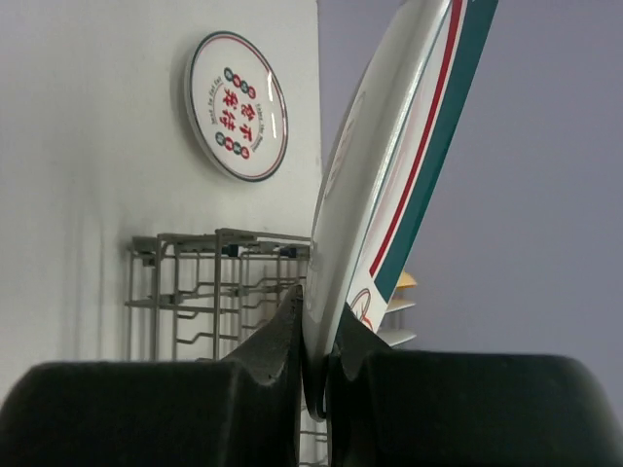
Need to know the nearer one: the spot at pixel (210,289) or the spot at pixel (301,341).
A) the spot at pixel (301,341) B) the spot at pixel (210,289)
A
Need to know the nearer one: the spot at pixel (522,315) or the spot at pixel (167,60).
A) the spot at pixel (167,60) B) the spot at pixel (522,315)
A
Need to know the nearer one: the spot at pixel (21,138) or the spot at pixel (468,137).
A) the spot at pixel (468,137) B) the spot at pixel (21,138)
B
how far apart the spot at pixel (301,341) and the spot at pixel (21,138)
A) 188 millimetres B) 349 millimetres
B
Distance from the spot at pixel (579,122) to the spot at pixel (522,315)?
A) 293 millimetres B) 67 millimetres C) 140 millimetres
A
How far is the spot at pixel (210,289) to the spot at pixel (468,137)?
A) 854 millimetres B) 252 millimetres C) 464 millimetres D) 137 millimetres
C
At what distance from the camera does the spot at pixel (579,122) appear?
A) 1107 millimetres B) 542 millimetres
B
